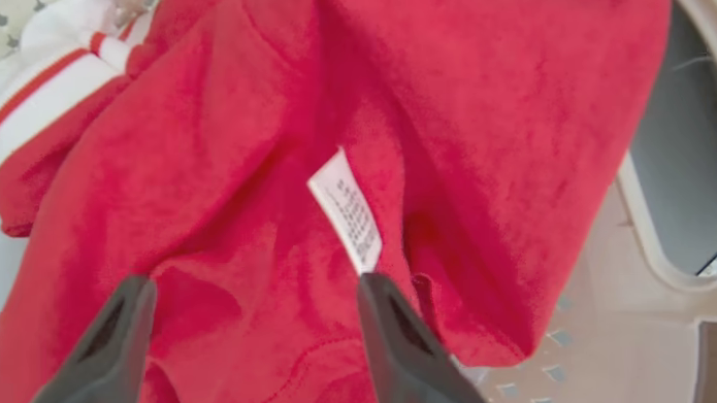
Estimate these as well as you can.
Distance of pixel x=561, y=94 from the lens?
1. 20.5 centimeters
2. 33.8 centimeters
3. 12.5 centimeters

3. 12.5 centimeters

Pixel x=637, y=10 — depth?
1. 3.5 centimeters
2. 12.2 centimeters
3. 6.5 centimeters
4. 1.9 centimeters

2. 12.2 centimeters

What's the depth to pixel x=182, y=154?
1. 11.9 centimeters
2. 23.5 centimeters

1. 11.9 centimeters

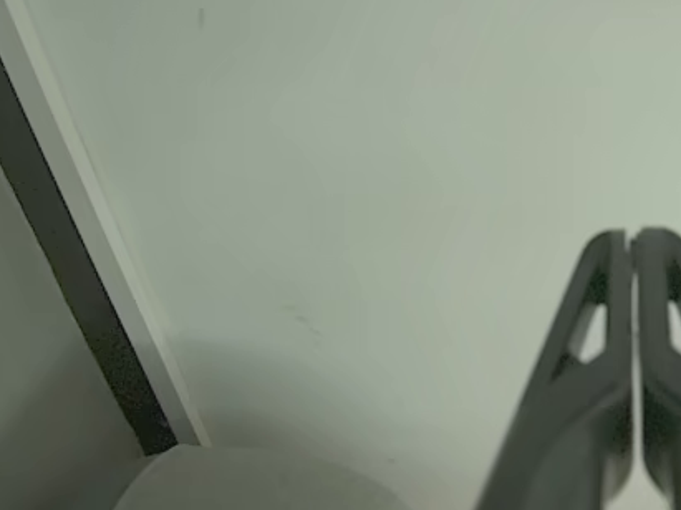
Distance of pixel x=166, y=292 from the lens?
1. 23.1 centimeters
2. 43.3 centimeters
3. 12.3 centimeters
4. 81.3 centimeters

4. 81.3 centimeters

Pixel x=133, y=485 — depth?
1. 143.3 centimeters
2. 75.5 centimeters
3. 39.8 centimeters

2. 75.5 centimeters

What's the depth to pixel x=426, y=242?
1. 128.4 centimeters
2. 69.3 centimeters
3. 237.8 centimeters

2. 69.3 centimeters

